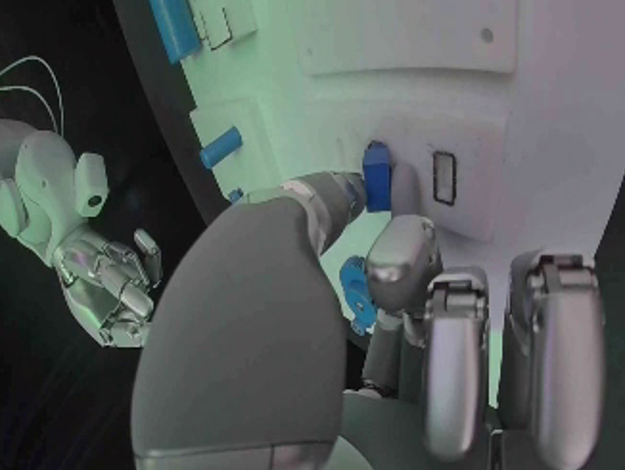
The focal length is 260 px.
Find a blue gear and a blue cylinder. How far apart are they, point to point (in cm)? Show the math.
Blue gear: at (353, 281), depth ≈ 22.2 cm
Blue cylinder: at (229, 142), depth ≈ 19.9 cm
Difference in the image plane ≈ 14.0 cm
Depth difference = 22.2 - 19.9 = 2.3 cm
Straight-line distance = sqrt(difference in the image plane^2 + depth difference^2) = sqrt(14.0^2 + 2.3^2) = 14.2 cm
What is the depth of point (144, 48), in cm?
26.7
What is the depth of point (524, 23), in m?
0.069
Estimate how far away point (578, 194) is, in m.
0.086
